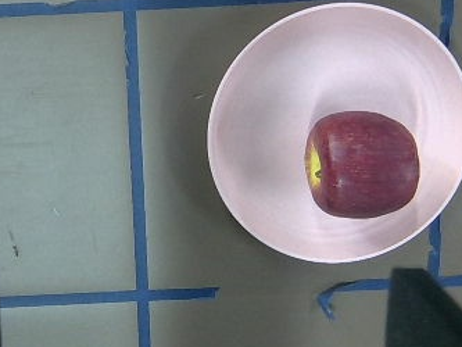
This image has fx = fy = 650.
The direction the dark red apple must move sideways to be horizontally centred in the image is left.
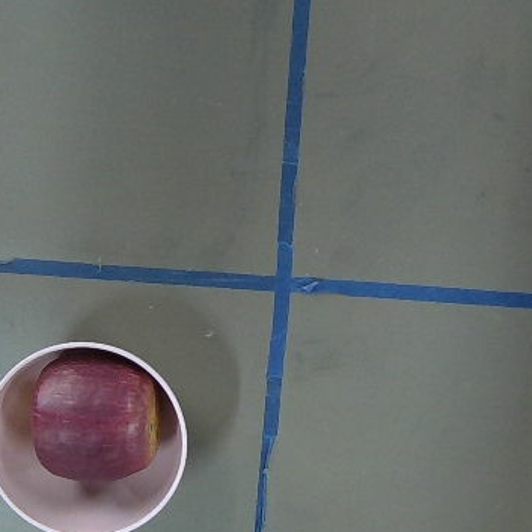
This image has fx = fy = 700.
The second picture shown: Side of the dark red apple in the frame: left.
